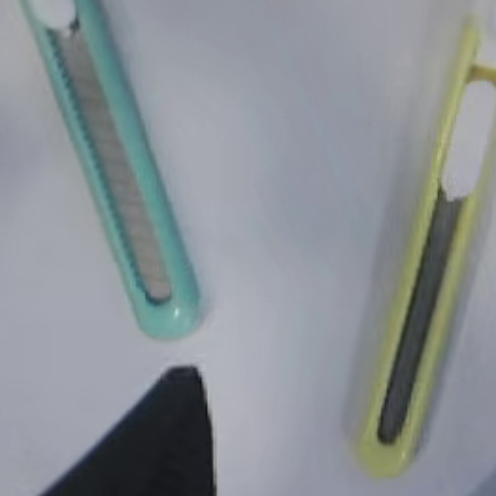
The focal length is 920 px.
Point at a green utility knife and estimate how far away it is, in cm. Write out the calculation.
Position in the image: (80, 65)
Endpoints: (48, 75), (117, 51)
Size in the image = √((117 - 48)² + (75 - 51)²) = 73 px
True size ≈ 1.7 cm
Depth = focal length × true size / size in the image = 920 × 1.7 / 73 = 21.4 cm
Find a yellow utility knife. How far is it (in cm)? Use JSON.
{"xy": [440, 225], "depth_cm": 22.6}
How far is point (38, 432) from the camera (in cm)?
23.9
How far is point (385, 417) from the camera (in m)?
0.237
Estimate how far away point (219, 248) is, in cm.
23.3
